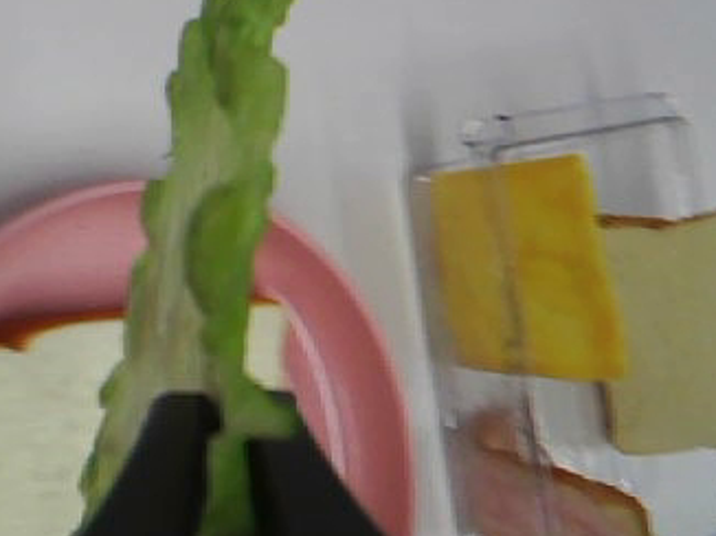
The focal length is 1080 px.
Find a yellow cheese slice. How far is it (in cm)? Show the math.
Pixel: (523, 275)
Edges: (510, 164), (542, 375)
Apparent size = √((542 - 510)² + (375 - 164)²) = 213 px
True size ≈ 7.8 cm
Depth = focal length × true size / apparent size = 1080 × 7.8 / 213 = 39.5 cm
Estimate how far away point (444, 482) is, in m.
0.442
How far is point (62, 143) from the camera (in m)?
0.355
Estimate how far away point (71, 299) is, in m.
0.341
